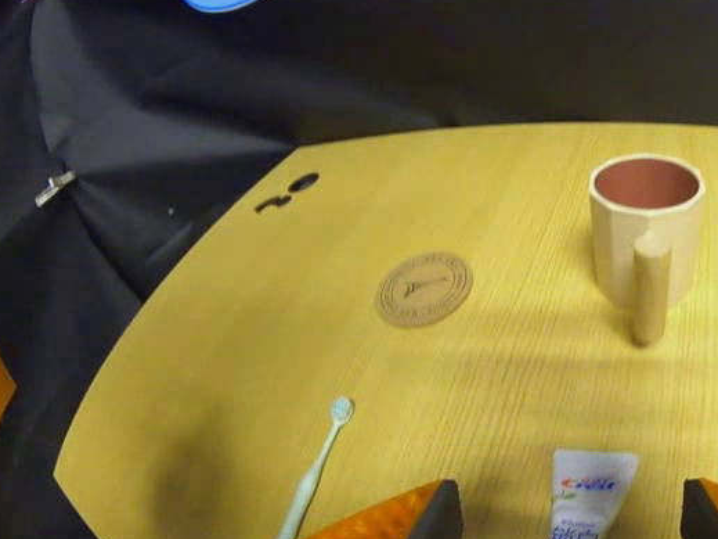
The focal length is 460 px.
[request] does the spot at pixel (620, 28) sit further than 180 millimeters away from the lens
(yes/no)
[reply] yes
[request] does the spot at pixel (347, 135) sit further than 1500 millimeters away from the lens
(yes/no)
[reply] no
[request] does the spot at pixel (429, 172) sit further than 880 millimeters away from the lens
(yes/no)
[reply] no
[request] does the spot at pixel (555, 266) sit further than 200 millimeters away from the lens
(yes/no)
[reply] yes
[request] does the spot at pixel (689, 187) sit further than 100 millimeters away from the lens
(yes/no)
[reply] yes
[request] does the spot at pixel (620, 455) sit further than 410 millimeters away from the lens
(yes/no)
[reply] no
